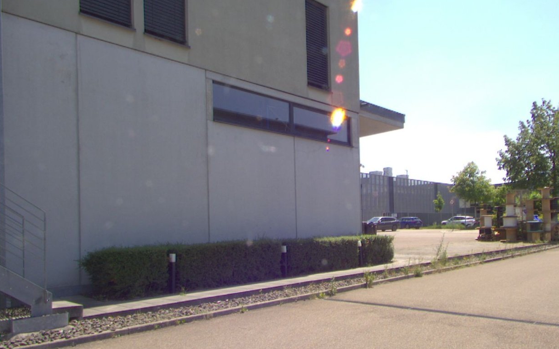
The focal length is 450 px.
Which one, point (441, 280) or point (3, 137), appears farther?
point (441, 280)

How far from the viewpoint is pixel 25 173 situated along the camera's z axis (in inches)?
323

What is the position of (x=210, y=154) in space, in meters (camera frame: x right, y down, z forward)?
(-1.61, -0.44, 10.82)

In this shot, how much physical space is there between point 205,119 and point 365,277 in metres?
5.26

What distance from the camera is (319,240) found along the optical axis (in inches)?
445

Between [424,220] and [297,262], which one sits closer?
[297,262]

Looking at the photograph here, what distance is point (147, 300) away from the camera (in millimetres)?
7550

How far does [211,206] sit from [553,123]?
35301mm

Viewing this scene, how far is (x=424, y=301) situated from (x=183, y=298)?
4.32 m

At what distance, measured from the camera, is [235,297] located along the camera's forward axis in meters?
8.10

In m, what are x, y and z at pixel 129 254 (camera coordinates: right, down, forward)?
(-2.63, 1.37, 7.97)

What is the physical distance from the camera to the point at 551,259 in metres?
15.0

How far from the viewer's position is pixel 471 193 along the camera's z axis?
4459 centimetres

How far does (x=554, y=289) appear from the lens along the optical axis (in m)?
8.63

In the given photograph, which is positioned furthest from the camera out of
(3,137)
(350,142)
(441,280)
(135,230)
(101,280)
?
(350,142)

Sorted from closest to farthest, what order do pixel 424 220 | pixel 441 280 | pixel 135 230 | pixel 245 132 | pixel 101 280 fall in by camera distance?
pixel 101 280
pixel 135 230
pixel 441 280
pixel 245 132
pixel 424 220

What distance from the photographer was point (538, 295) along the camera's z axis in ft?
26.2

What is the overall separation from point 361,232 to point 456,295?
244 inches

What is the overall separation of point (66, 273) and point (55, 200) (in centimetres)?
131

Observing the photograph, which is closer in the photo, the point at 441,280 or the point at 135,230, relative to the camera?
the point at 135,230

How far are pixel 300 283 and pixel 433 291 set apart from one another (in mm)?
2771

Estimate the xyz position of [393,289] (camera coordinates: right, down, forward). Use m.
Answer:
(2.51, 2.44, 9.52)

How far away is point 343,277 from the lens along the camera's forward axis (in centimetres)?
1028
